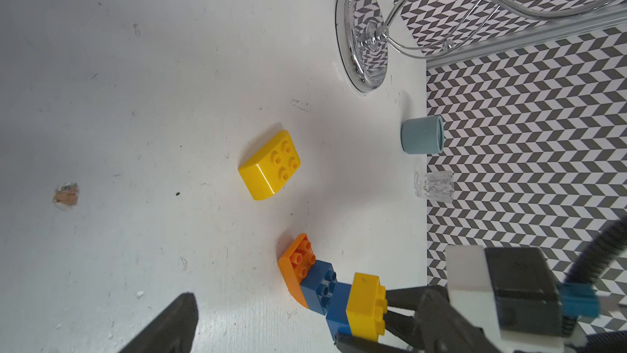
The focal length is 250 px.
Q: from the fingertips, is the orange oblong brick at (297, 259) under 10 centimeters away
A: Nope
Q: The small blue brick at (317, 285) — how far ahead of the fingertips along the approach axis (cm)?
A: 10 centimeters
Q: If the gripper were to line up with the small blue brick at (317, 285), would it shift left or right?
A: Right
